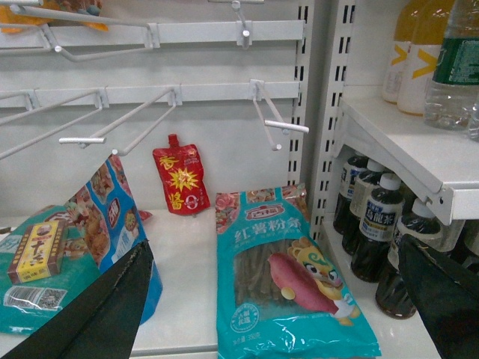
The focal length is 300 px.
Question: Starting from the current fingertip position, how should the arm move in the gripper frame to reach the teal snack bag seen at (287, 304)?
(A) 0.049 m right, then 0.275 m up, then 0.194 m forward (B) 0.049 m left, then 0.275 m down, then 0.194 m forward (C) 0.049 m left, then 0.275 m up, then 0.194 m forward (D) 0.049 m right, then 0.275 m down, then 0.194 m forward
Answer: (D)

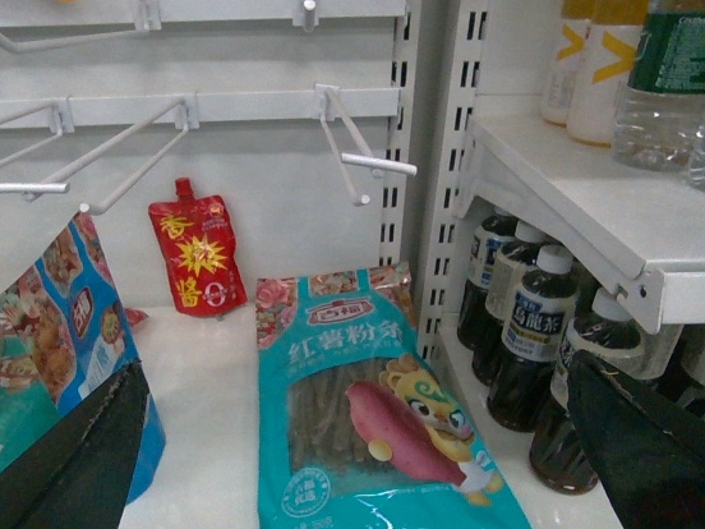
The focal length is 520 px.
Question: Starting from the current fingertip position, how should the arm move in the gripper frame to reach the teal snack bag seen at (379, 473)?
(A) 0.050 m right, then 0.275 m up, then 0.192 m forward (B) 0.050 m right, then 0.275 m down, then 0.192 m forward (C) 0.050 m left, then 0.275 m up, then 0.192 m forward (D) 0.050 m left, then 0.275 m down, then 0.192 m forward
Answer: (B)

